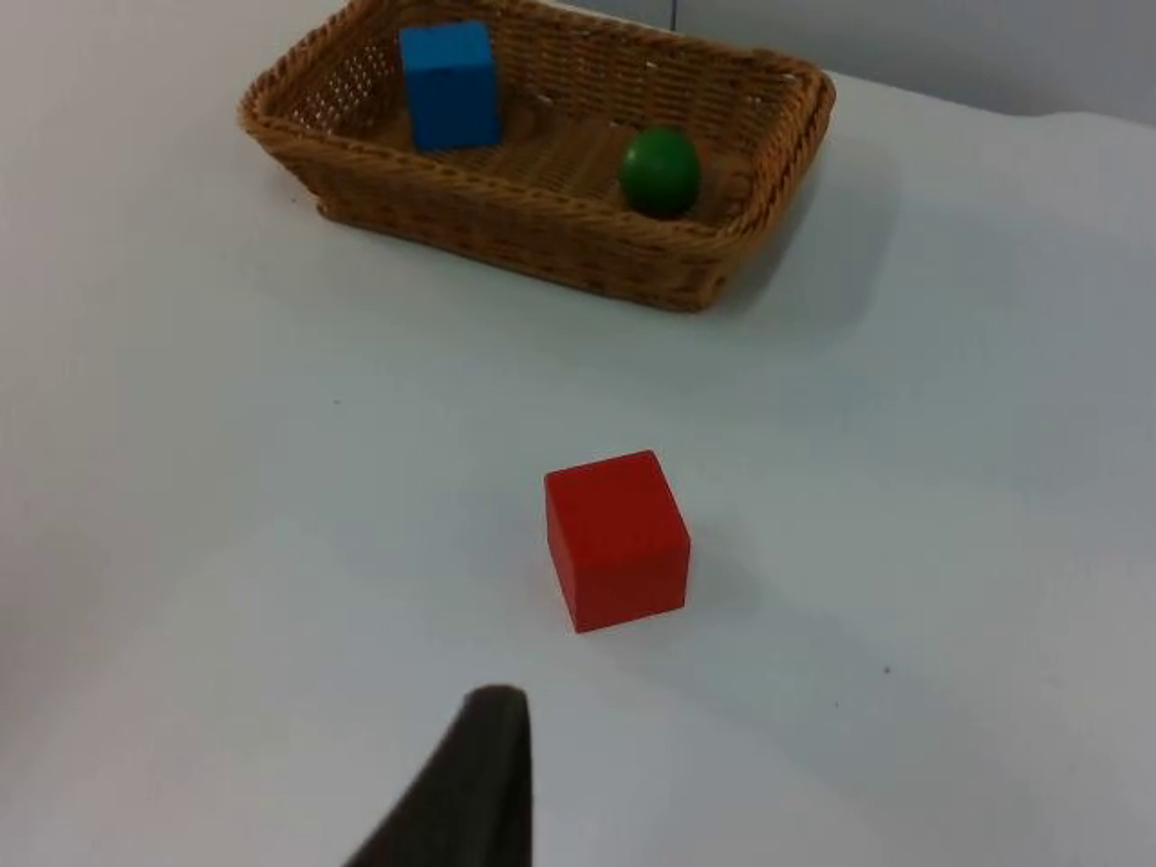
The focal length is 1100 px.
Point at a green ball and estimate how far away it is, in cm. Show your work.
Location: (660, 176)
Edge pixels: (620, 172), (699, 172)
Size in the image = 699 - 620 = 79 px
Physical size ≈ 4.2 cm
Distance = focal length · physical size / size in the image = 1100 · 4.2 / 79 = 58.5 cm
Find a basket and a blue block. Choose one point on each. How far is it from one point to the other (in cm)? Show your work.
Basket: at (531, 206), depth ≈ 52.7 cm
Blue block: at (447, 58), depth ≈ 60.5 cm
Gap across the image ≈ 11.0 cm
Depth gap = 60.5 - 52.7 = 7.8 cm
Straight-line distance = √(gap across the image² + depth gap²) = √(11.0² + 7.8²) = 13.5 cm
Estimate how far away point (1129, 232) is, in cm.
62.1
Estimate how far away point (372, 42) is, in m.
0.66
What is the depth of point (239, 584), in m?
0.47
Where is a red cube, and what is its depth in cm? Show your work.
Location: (616, 531)
Edge pixels: (600, 461), (637, 619)
Size in the image = √((637 - 600)² + (619 - 461)²) = 162 px
Physical size ≈ 6.7 cm
Distance = focal length · physical size / size in the image = 1100 · 6.7 / 162 = 45.5 cm
